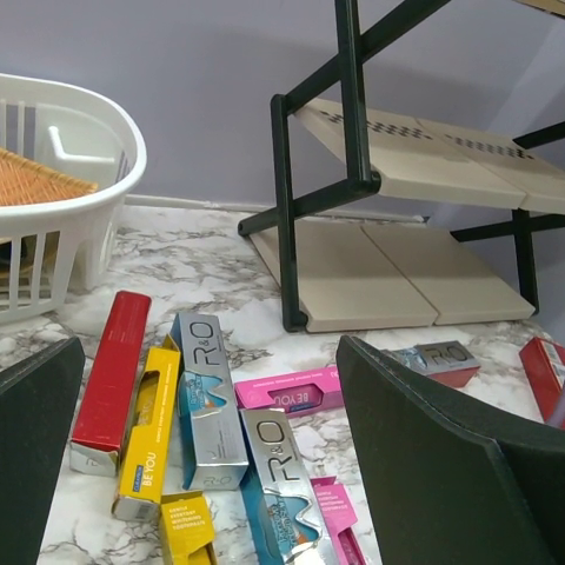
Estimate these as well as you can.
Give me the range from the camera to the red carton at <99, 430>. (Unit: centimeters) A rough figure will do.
38cm
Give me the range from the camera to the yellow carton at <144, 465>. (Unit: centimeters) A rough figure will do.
37cm
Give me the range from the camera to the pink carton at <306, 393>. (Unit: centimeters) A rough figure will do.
50cm
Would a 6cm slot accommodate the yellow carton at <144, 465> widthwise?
yes
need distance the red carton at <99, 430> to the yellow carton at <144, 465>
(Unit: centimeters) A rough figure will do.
5cm
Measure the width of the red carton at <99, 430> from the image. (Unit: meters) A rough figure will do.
0.04m
